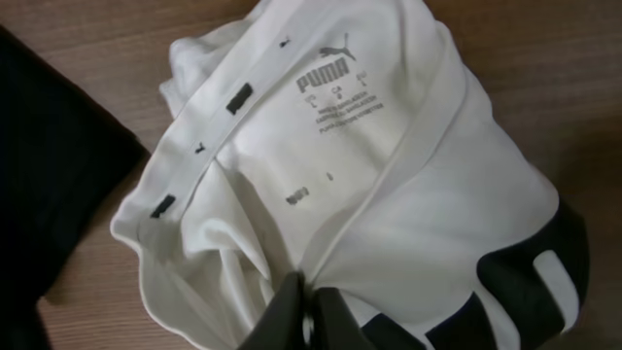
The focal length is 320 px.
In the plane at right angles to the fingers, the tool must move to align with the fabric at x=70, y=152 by 0.135 m left and 0.007 m up.
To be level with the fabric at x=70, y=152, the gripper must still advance 0.093 m.
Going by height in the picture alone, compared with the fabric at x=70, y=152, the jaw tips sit lower.
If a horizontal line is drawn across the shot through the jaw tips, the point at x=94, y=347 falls below it.
